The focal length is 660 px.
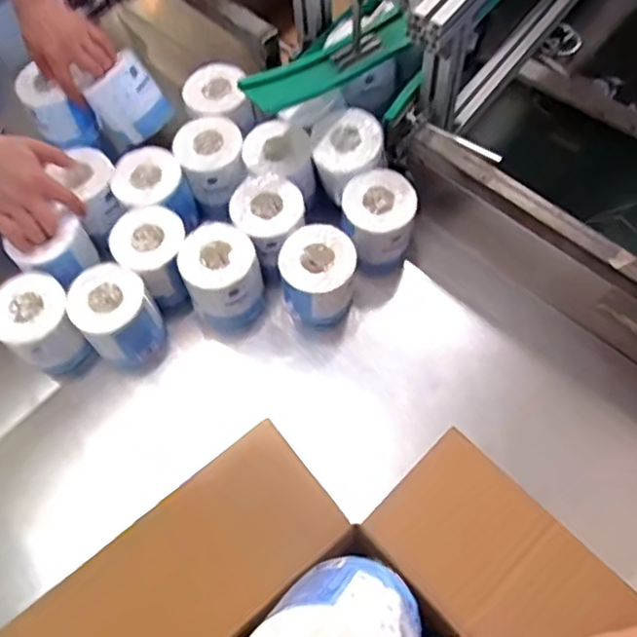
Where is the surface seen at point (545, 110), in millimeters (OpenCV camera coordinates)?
(710, -649, 2066)

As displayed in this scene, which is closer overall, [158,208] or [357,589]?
[357,589]

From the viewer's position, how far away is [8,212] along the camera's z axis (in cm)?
83.8

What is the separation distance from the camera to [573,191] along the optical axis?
2177 millimetres

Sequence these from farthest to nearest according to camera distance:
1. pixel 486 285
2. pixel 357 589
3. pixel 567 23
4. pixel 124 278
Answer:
1. pixel 567 23
2. pixel 486 285
3. pixel 124 278
4. pixel 357 589

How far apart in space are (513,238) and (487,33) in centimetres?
128.1

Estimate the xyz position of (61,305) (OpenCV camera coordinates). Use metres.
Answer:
(-0.328, -0.017, 0.847)

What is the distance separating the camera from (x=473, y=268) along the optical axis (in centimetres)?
98.5

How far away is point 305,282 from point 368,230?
12.5 centimetres

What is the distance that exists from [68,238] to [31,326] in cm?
13.3

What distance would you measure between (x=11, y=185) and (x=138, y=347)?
0.26 meters

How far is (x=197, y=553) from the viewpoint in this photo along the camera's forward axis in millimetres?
699

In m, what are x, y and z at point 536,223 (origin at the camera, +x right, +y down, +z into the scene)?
(0.272, -0.118, 0.826)

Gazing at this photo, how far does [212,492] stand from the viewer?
2.373ft

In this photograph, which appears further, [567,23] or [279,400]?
[567,23]

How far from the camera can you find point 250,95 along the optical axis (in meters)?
0.84

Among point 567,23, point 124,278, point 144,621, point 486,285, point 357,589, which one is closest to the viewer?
point 357,589

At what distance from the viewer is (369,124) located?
91.3 cm

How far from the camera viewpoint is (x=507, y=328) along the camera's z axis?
1.00 meters

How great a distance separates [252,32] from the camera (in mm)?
983

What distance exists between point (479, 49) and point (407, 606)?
79.07 inches

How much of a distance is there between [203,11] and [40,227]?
44.5 centimetres

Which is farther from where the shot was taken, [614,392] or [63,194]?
[614,392]
